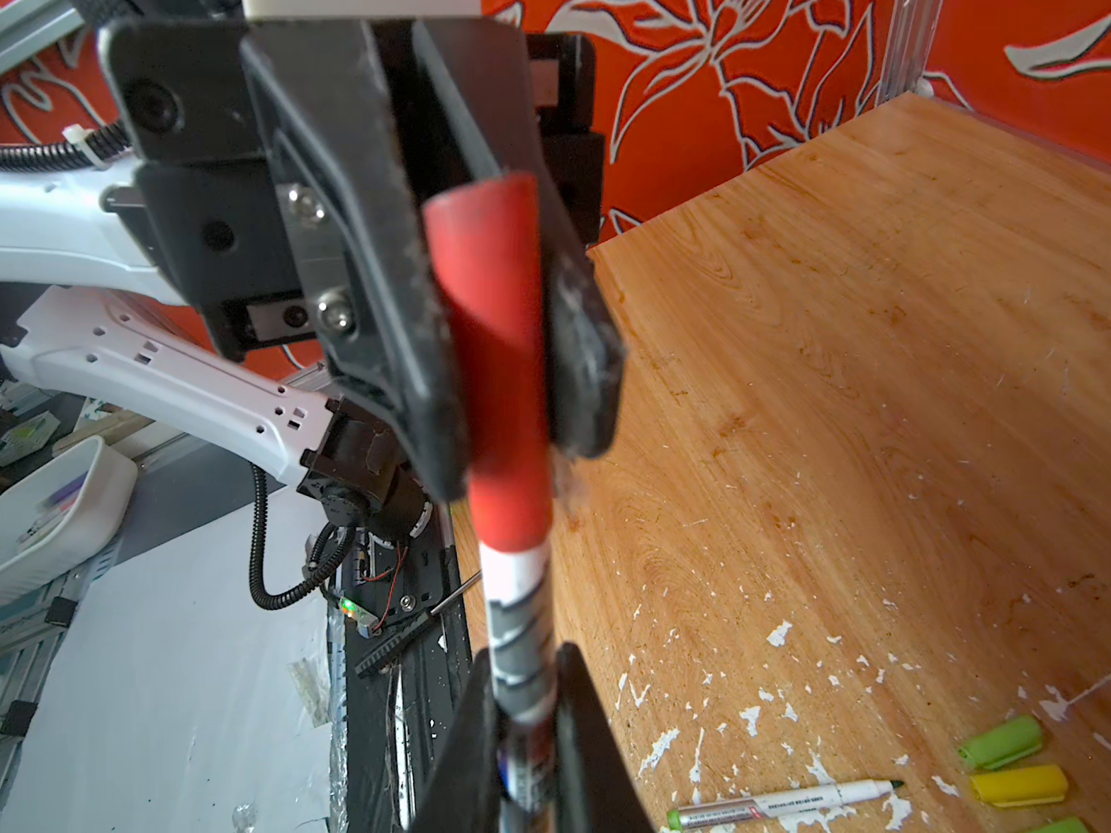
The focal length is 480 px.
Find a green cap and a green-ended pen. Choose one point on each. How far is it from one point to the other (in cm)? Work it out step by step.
Green cap: pixel (1001, 742), depth ≈ 26.7 cm
Green-ended pen: pixel (783, 799), depth ≈ 28.3 cm
Difference in the image plane ≈ 12.1 cm
Depth difference = 28.3 - 26.7 = 1.6 cm
Distance = sqrt(difference in the image plane^2 + depth difference^2) = sqrt(12.1^2 + 1.6^2) = 12.2 cm
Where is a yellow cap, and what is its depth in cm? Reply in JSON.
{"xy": [1019, 785], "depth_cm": 25.6}
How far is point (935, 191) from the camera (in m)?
0.51
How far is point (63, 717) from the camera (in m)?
0.50
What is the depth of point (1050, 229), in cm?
44.3
